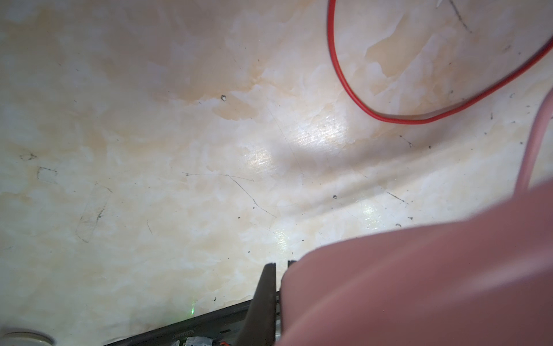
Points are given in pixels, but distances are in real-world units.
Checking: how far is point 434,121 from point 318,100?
About 9.4 cm.

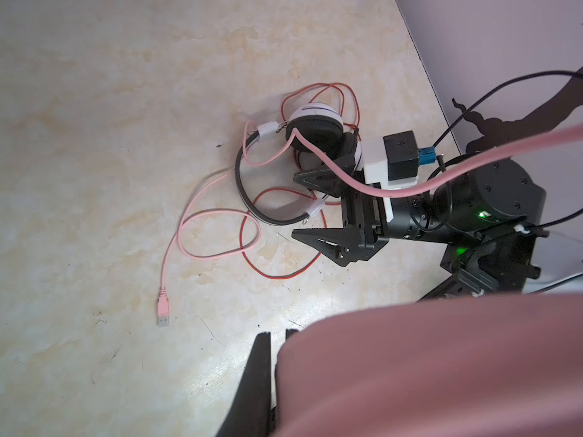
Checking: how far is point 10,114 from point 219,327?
About 41.6 cm.

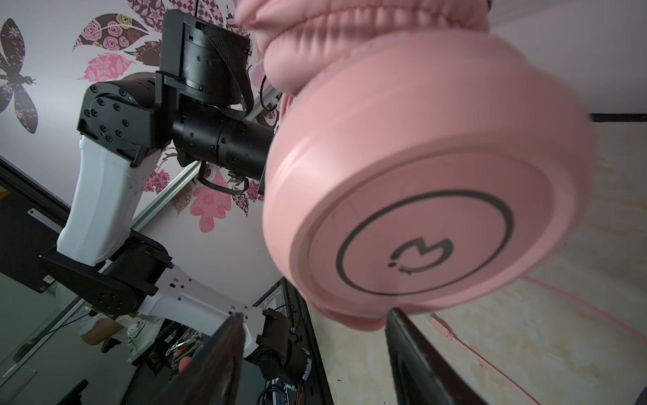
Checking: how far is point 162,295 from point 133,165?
About 20.4 cm.

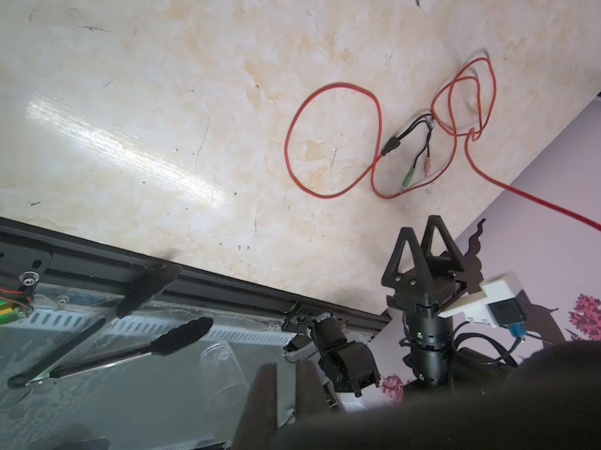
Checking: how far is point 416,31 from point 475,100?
About 19.8 cm.

